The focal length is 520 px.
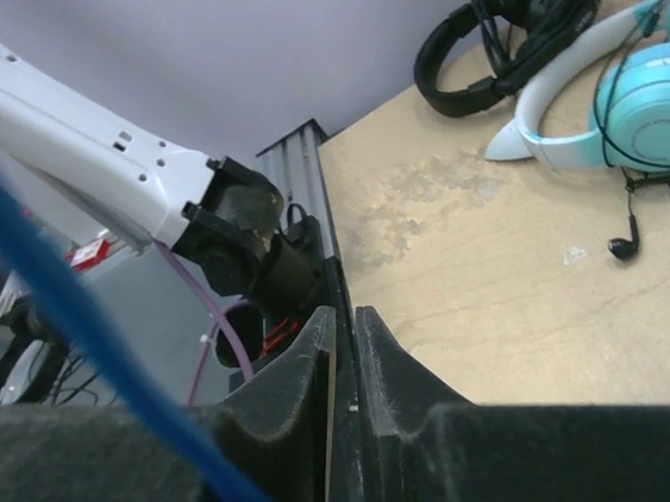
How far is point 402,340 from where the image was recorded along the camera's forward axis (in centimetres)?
40.9

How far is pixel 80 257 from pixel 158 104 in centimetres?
33.4

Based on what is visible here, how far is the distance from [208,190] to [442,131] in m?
0.265

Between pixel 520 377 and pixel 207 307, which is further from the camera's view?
pixel 207 307

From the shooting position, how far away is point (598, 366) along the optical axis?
31.0 cm

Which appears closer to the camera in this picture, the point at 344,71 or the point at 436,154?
the point at 436,154

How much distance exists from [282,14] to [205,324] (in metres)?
0.365

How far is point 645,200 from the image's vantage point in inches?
14.11

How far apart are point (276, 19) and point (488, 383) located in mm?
479

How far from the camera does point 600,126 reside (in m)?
0.348

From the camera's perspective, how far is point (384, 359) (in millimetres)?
100

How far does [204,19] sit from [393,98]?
0.776ft

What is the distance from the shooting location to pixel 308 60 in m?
0.648

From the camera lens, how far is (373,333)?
4.58 inches

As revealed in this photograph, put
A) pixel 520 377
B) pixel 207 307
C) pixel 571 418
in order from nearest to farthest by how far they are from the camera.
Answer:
pixel 571 418 → pixel 520 377 → pixel 207 307

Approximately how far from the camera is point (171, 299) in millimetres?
631

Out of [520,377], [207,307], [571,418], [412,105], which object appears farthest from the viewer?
[412,105]

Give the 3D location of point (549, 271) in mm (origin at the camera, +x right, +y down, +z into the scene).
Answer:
(156, 15, 369)

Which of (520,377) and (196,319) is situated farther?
(196,319)

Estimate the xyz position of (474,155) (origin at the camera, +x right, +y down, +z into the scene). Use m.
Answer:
(0.133, -0.091, 0.490)

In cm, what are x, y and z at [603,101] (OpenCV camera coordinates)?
(18.3, -10.2, 34.6)

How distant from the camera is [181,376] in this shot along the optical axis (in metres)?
0.530

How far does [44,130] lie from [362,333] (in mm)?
327
